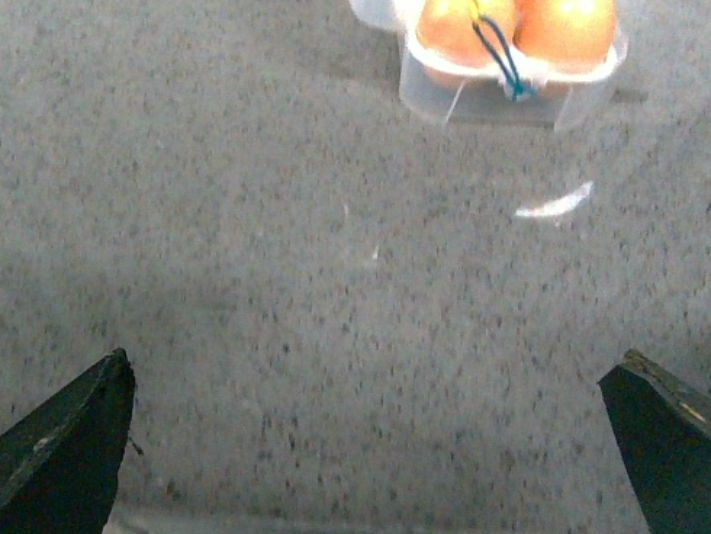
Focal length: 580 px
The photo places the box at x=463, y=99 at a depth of 26.3 centimetres.
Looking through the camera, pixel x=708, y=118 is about 29.9 centimetres away.
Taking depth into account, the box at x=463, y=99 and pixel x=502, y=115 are 2.2 centimetres apart.
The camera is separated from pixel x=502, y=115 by 27.2 centimetres.
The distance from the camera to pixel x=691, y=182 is 26.8 centimetres.
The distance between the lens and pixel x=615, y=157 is 27.3 centimetres.
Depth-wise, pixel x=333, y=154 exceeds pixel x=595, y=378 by 5.1 centimetres.
